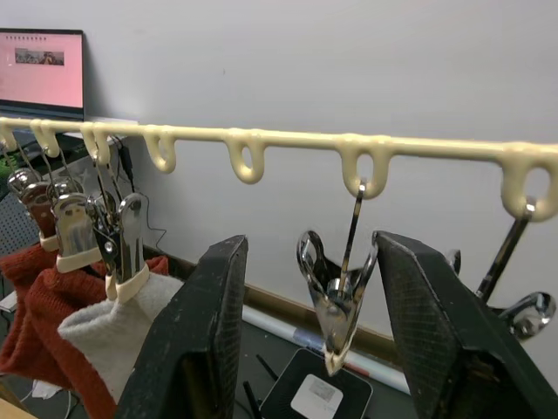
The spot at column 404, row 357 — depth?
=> Roughly 0.083 m.
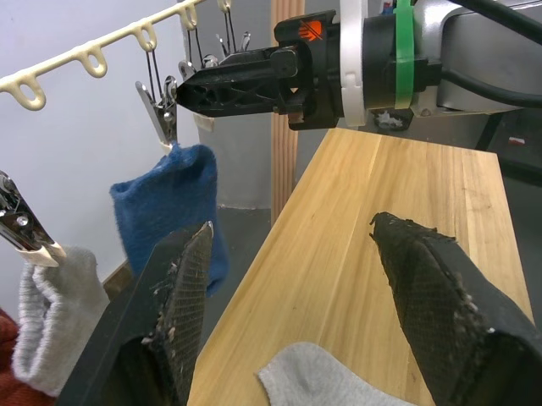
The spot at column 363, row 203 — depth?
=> Roughly 0.456 m.
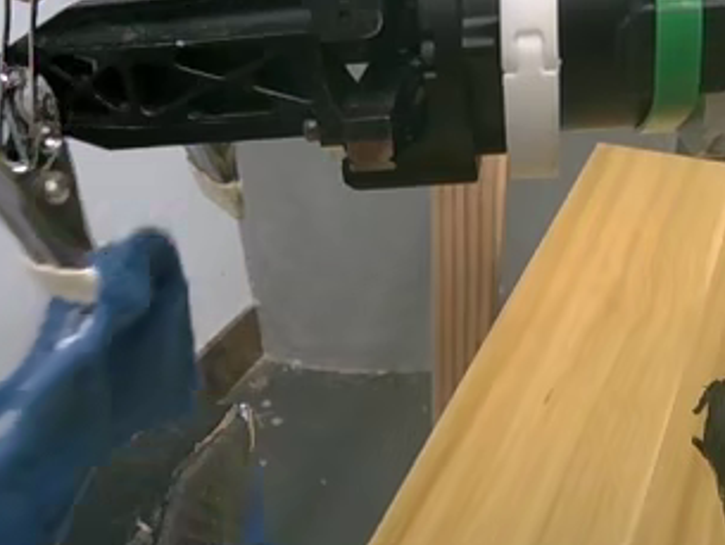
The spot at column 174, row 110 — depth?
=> Roughly 0.180 m.
